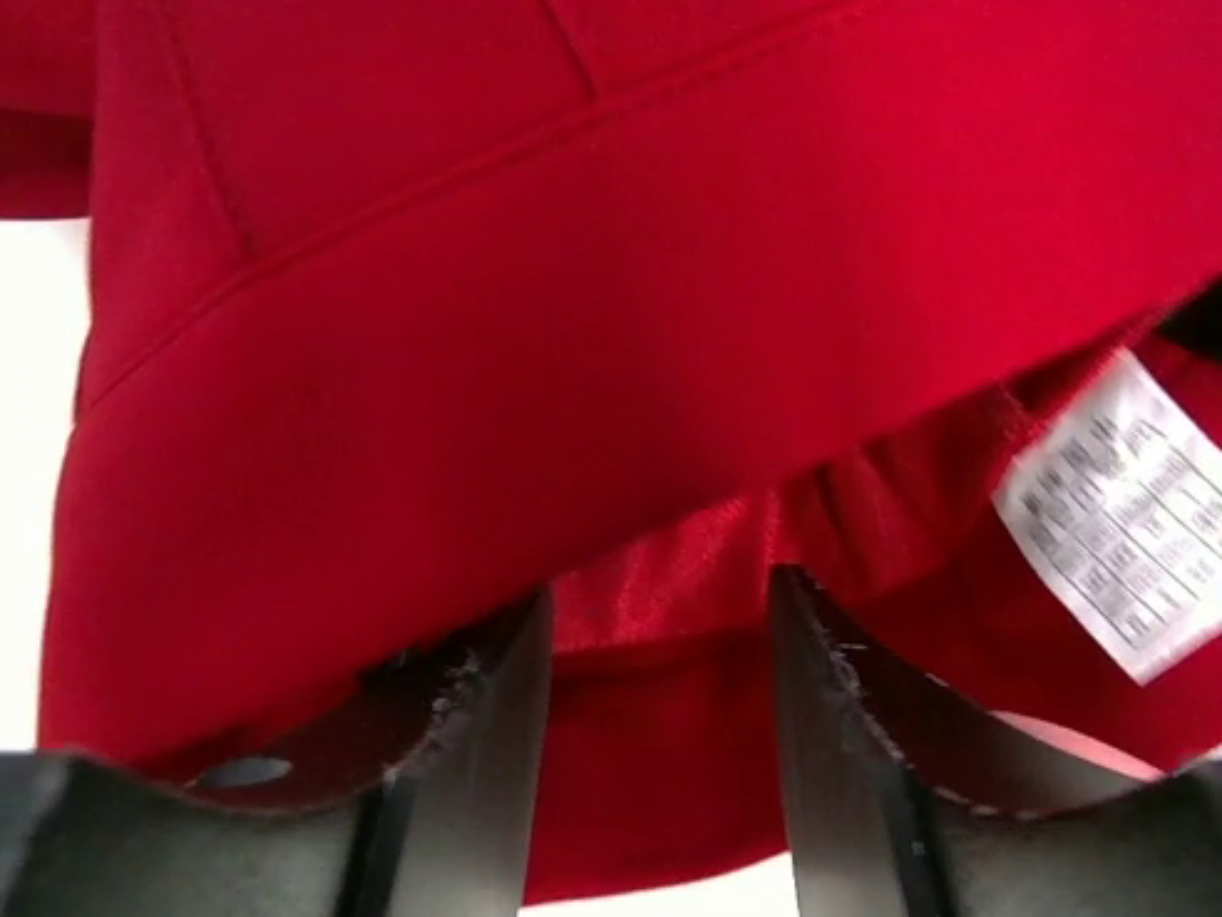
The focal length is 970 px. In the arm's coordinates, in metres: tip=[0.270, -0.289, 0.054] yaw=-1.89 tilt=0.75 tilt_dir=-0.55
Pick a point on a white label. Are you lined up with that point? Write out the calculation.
White label: pixel (1153, 518)
Going straight down, the gripper lands at: (615, 550)
Gap right in the picture ≈ 0.051 m
Gap up in the picture ≈ 0.018 m
Picture right, in the arm's axes = (cos(yaw), sin(yaw)) = (cos(-1.89), sin(-1.89)) = (-0.314, -0.949)
Picture up, in the arm's axes = (-sin(yaw), cos(yaw)) = (0.949, -0.314)
Move = gap right × picture right + gap up × picture up = 0.051 × (-0.314, -0.949) + 0.018 × (0.949, -0.314) = (0.001, -0.054) m
Target = tip + move = (0.270, -0.289) + (0.001, -0.054) = (0.271, -0.343) m
Distance to move = √(0.001² + (-0.054)²) = 0.054 m
Lined up (within 0.02 m)? 0.054 ≥ 0.02, so no
